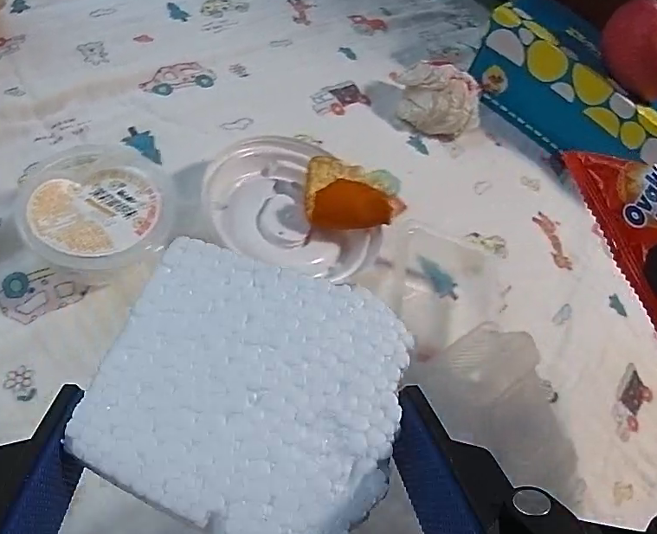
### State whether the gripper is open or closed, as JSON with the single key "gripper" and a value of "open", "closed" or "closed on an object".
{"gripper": "closed on an object"}

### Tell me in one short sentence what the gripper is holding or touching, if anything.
It is holding a white foam block.

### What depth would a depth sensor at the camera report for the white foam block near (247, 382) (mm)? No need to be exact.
104 mm.

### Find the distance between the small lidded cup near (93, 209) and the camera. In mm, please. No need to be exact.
209 mm.

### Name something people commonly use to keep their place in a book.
A bookmark

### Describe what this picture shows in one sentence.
A gripper with blue-padded jaws holds a white foam block above a table covered with a cloth printed with cars and trees, where clear plastic containers, a crumpled ball, a red snack packet and a blue box with yellow dots are lying.

